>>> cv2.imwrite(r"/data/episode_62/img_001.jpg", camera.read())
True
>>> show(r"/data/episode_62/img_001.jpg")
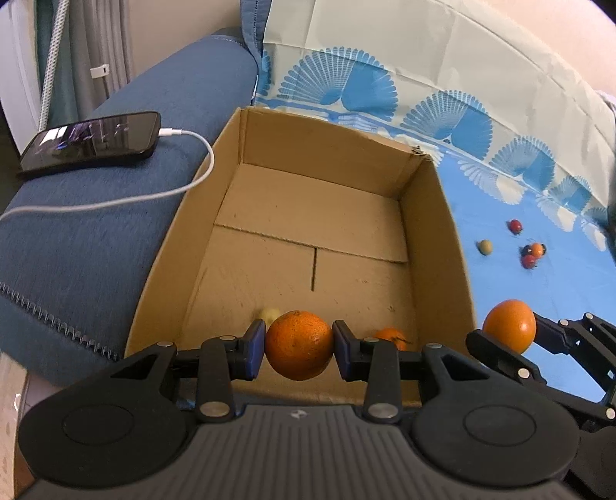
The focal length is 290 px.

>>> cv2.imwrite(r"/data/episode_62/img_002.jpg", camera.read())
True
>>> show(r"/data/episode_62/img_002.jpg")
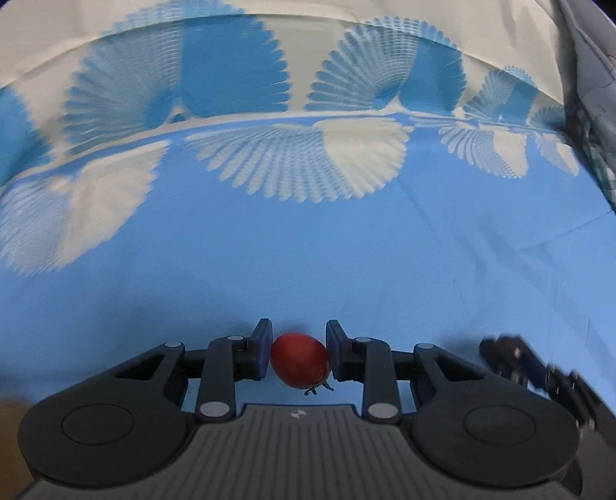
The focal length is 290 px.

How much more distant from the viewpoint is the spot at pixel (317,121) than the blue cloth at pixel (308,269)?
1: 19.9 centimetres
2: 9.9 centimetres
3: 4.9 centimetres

2

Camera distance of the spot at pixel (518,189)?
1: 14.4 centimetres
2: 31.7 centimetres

2

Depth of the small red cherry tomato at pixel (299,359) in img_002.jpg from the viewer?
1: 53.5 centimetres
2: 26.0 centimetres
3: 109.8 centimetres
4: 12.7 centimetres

4

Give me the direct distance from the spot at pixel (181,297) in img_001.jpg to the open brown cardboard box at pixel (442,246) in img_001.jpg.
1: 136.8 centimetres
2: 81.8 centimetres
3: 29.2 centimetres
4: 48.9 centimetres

3

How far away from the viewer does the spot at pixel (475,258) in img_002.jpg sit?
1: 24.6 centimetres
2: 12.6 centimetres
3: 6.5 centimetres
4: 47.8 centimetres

1

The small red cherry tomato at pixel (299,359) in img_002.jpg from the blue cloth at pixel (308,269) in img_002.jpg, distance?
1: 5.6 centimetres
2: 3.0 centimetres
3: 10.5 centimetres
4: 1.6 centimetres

3

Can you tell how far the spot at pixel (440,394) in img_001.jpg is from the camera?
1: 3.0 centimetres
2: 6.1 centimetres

2

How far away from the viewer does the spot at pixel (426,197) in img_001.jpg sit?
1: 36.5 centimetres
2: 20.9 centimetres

1

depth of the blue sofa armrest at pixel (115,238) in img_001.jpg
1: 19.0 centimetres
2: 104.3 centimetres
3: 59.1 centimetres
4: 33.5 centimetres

1

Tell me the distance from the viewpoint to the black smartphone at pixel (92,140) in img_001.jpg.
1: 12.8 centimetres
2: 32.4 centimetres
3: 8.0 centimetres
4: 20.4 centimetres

4

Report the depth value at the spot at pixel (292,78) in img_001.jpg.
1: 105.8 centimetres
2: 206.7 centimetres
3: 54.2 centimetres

3

